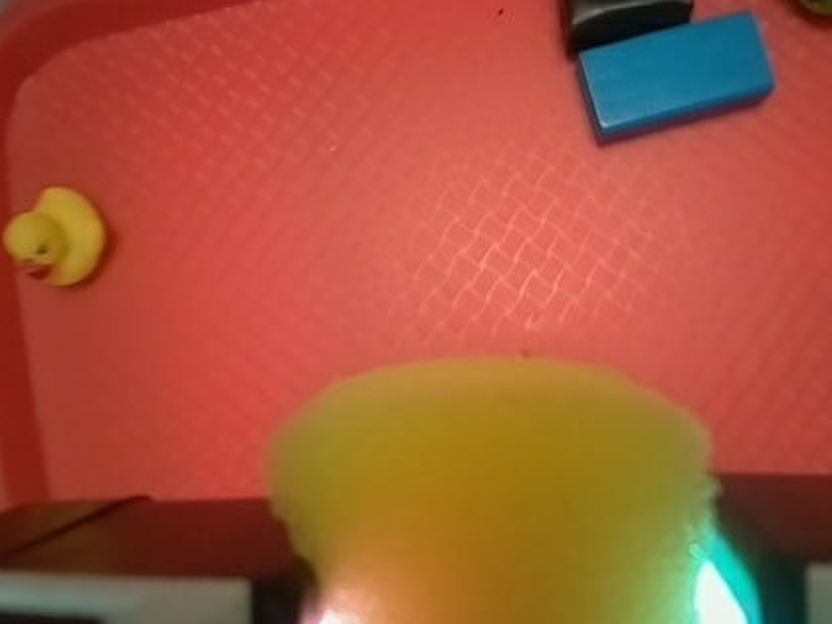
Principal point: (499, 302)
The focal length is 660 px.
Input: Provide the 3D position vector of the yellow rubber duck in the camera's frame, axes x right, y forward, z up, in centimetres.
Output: (-15.3, 21.7, 2.1)
